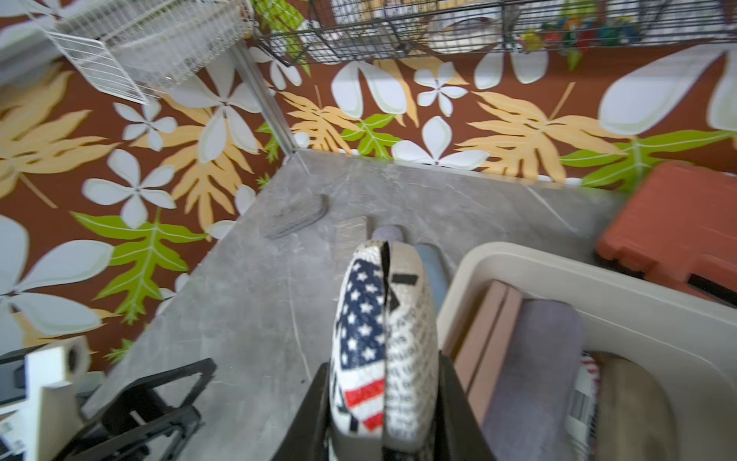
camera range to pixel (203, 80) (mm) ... 593
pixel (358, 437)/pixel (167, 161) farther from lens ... pixel (167, 161)
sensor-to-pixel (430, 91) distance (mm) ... 499
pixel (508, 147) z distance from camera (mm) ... 508
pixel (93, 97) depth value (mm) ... 449
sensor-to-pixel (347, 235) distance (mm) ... 505
